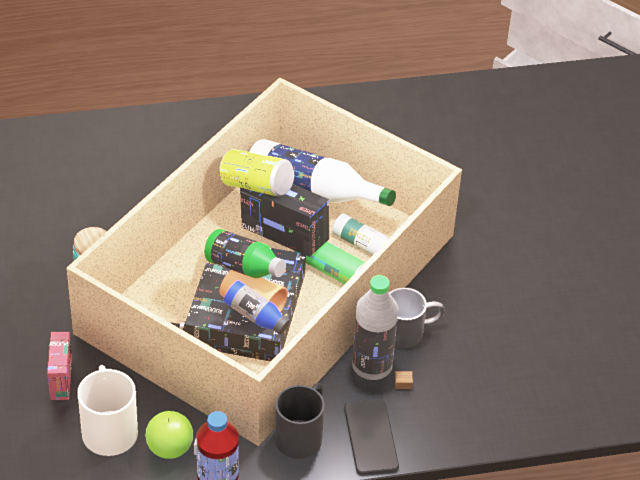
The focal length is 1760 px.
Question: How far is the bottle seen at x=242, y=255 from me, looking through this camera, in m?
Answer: 2.93 m.

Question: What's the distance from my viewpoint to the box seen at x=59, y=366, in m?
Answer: 2.91 m.

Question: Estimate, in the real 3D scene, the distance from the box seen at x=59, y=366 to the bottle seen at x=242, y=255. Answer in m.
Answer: 0.35 m.

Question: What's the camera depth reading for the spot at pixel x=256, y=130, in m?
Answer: 3.27 m.

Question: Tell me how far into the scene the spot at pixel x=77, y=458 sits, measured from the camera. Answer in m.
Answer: 2.87 m.

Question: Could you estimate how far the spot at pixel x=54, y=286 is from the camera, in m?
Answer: 3.12 m.

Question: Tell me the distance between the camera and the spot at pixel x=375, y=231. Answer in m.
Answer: 3.18 m.

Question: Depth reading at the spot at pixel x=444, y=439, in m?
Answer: 2.92 m.

